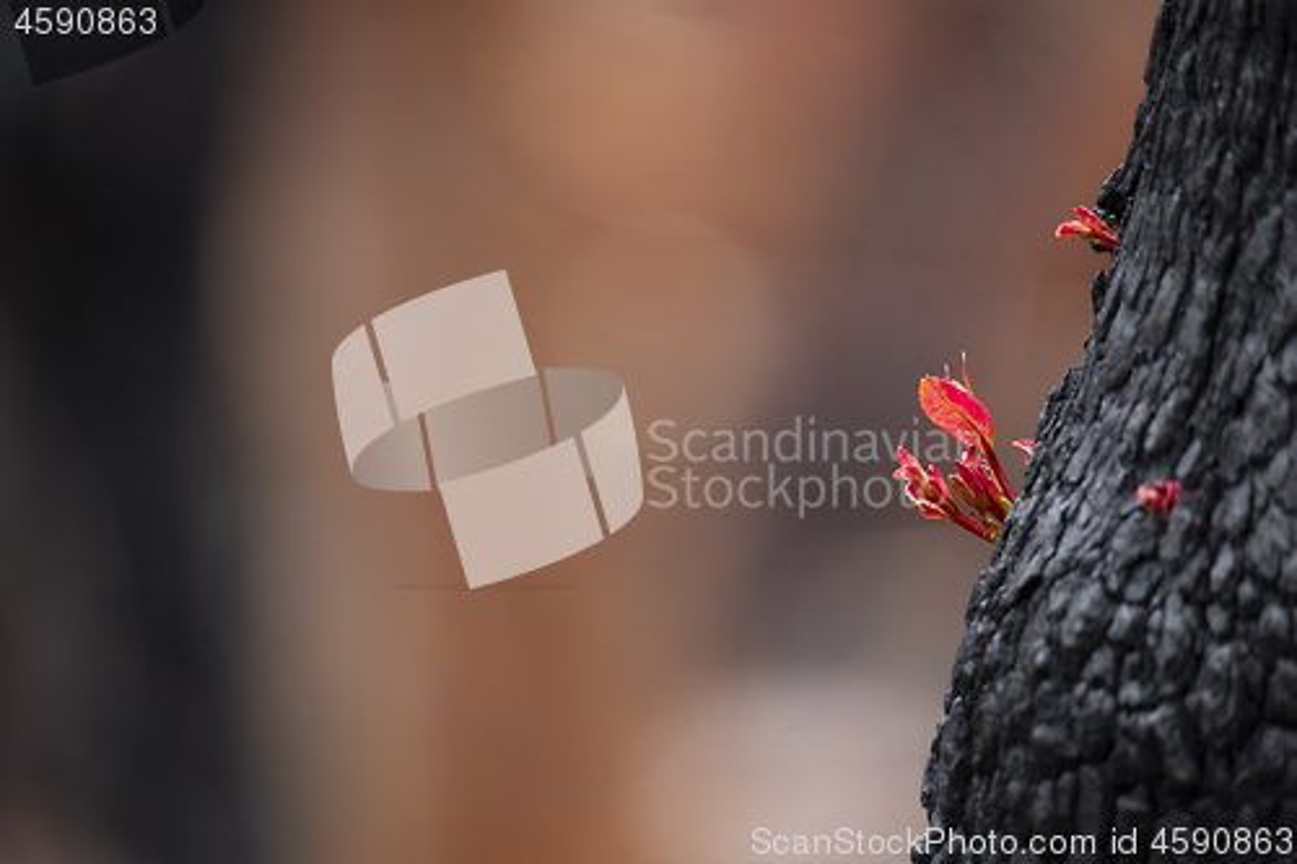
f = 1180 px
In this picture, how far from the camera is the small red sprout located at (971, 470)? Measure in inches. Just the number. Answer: 15.4
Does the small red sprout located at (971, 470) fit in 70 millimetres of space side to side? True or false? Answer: True.
